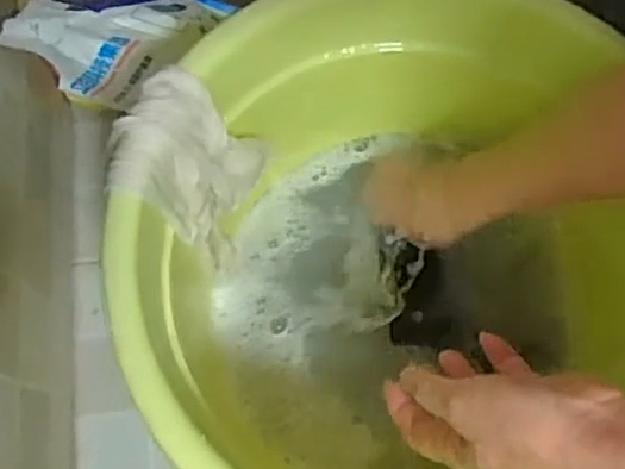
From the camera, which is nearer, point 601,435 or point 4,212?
point 601,435

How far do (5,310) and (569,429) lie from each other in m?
0.418

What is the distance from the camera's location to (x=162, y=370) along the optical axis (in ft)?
1.285

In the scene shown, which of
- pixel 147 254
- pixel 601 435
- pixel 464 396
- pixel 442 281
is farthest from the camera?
pixel 442 281

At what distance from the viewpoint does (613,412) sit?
1.126 feet

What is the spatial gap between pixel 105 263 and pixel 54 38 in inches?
10.41

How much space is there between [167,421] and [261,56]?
0.777 ft

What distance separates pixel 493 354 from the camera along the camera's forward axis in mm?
453

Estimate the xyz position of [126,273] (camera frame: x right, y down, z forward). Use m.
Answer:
(-0.100, 0.021, 0.401)

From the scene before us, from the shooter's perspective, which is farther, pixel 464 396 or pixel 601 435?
pixel 464 396

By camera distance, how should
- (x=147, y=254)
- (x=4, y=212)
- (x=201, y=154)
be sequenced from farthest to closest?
(x=4, y=212), (x=201, y=154), (x=147, y=254)

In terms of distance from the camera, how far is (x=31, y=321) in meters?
0.605

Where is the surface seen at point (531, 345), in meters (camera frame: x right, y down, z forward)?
(0.179, 0.091, 0.598)

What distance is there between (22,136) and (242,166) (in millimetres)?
204

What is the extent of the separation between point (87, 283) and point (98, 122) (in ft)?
0.648

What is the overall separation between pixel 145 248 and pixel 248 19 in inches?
6.22

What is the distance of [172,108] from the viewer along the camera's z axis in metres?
0.433

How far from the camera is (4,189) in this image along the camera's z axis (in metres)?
0.554

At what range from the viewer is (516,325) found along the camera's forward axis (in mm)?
602

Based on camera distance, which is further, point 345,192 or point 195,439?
point 345,192

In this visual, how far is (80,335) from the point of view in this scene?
716 mm

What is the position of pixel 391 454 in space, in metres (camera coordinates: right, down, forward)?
(0.060, 0.168, 0.563)

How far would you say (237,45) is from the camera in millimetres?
464
